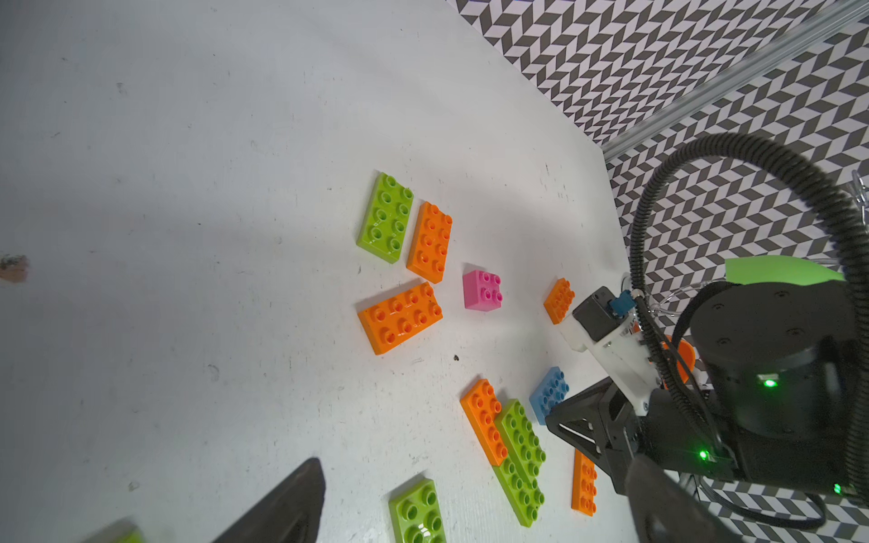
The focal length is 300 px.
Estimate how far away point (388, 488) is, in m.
0.203
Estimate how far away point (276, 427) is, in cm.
16.8
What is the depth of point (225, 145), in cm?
18.2
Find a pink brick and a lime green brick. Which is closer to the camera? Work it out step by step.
Pink brick: at (484, 297), depth ≈ 28.2 cm
Lime green brick: at (384, 227), depth ≈ 23.6 cm
Comparison: 23.6 < 28.2
Answer: lime green brick
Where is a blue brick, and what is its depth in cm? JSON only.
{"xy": [550, 392], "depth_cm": 34.6}
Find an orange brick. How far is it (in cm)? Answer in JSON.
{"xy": [399, 317], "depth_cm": 22.8}
